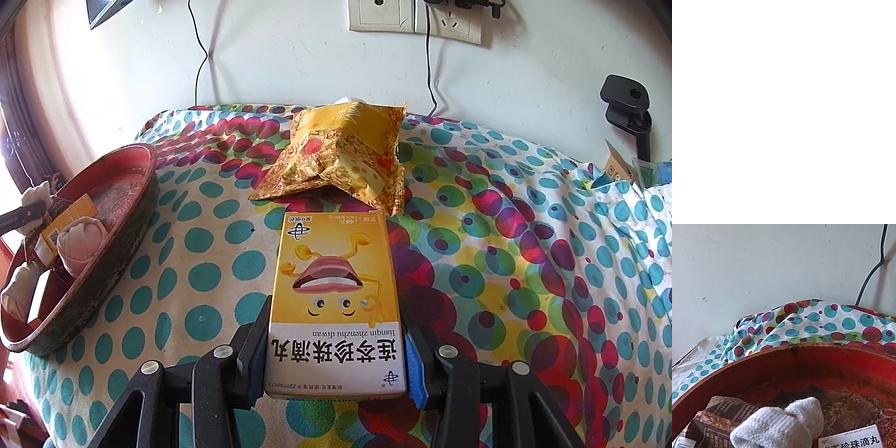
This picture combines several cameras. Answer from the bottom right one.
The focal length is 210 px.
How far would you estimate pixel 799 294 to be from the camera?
463 millimetres

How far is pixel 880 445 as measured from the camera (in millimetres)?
124

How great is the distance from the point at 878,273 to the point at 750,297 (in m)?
0.31

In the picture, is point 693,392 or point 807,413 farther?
point 693,392

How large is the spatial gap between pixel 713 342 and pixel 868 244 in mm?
523

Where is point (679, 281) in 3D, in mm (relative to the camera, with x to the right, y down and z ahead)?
(-337, -198, 623)

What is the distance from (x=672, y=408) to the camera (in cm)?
18.3

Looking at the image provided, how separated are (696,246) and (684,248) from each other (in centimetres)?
5.5

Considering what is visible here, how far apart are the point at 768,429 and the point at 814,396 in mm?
151

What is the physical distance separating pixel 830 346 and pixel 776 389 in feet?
0.27

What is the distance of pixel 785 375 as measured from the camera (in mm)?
251

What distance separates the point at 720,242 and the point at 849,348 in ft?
1.37

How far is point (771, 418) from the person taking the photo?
0.306 feet

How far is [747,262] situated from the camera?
48.1cm

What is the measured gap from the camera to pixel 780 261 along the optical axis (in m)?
0.44

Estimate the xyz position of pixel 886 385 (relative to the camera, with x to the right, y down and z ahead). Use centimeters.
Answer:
(12.4, 5.3, 22.6)

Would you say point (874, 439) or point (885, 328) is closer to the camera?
point (874, 439)

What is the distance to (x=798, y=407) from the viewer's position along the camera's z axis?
10.2cm

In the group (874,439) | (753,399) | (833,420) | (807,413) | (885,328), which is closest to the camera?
(807,413)

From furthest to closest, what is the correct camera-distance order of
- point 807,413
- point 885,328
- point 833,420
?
point 885,328 > point 833,420 > point 807,413

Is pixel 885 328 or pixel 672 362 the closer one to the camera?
pixel 885 328

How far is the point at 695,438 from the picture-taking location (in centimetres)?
12.6

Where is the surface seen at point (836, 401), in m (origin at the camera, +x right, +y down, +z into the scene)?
(0.059, 0.070, 0.221)
